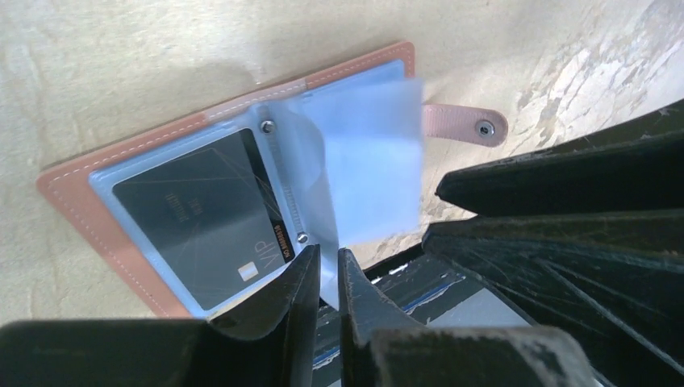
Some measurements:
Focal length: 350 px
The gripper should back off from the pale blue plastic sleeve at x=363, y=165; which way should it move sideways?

left

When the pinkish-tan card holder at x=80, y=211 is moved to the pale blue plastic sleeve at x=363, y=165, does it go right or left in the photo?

right

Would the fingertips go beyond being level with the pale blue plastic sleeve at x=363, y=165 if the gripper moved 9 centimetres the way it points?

yes

